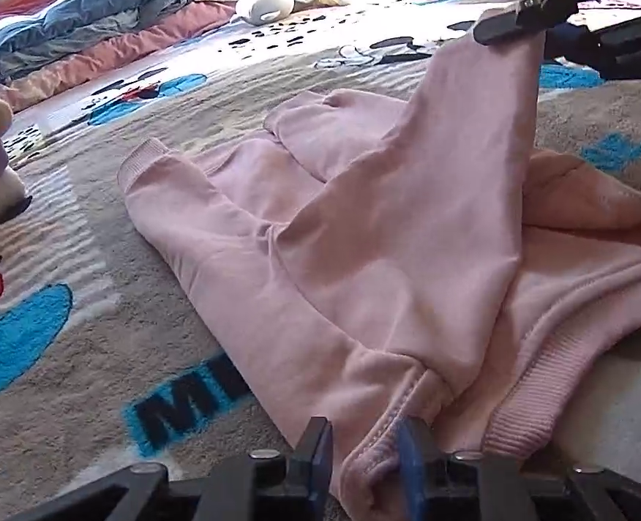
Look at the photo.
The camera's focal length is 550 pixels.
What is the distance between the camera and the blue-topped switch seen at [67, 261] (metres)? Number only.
Not in view

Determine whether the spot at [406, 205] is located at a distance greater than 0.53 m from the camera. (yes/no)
No

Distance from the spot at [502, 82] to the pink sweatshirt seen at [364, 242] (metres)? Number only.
0.112

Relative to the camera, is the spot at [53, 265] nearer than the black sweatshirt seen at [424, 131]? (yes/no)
No black sweatshirt in view

